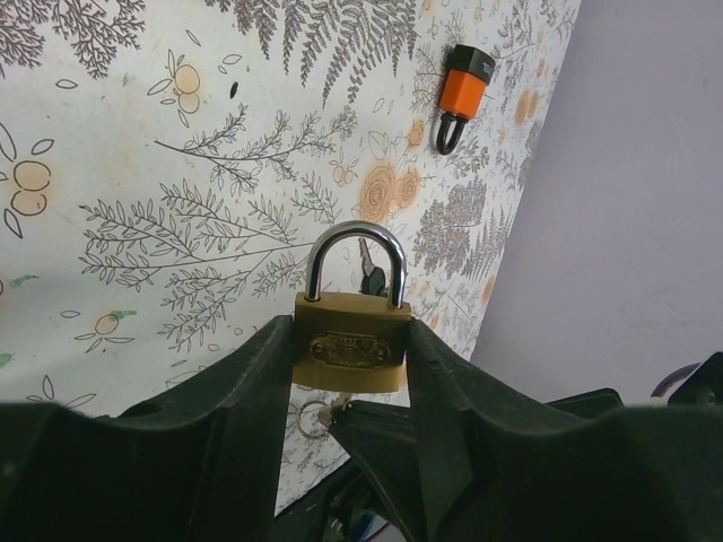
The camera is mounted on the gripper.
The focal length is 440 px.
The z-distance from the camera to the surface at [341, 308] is 0.136 metres.
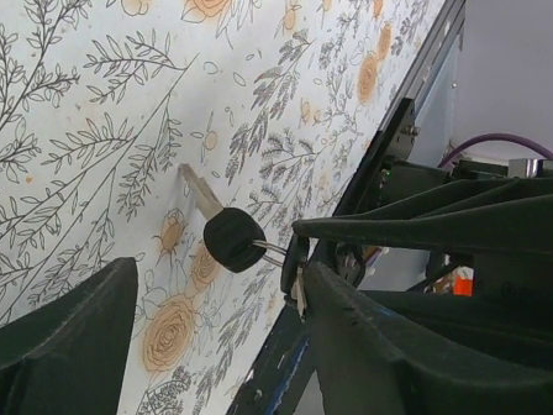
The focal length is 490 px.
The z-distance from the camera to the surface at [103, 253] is 0.184 metres.
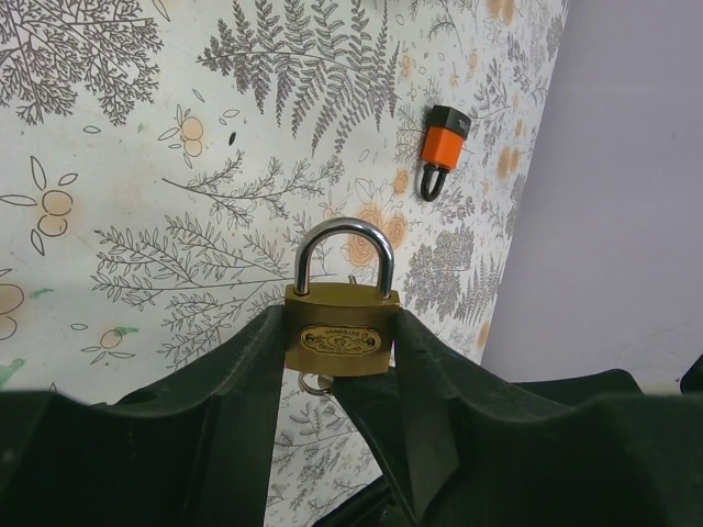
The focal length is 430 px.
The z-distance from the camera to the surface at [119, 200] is 0.165 metres.
